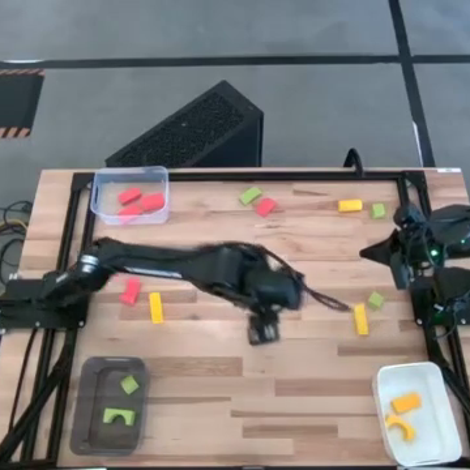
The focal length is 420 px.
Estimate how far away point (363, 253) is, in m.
0.790
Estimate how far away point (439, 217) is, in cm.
63.6
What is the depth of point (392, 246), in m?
0.737
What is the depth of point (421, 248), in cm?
71.2
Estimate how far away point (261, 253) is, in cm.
78.4
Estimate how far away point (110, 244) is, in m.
0.656
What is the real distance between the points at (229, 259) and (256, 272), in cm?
5.7
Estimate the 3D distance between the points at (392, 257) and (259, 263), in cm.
22.3
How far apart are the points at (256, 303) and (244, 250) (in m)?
0.123
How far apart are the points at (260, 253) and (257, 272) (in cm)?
13.8
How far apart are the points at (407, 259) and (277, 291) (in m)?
0.232
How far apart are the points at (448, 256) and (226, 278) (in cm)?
38.2
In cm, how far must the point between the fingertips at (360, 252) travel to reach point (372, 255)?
2.8
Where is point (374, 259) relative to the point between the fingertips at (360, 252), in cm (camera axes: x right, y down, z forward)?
1.9, 1.1, -2.0
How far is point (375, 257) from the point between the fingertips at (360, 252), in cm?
3.3
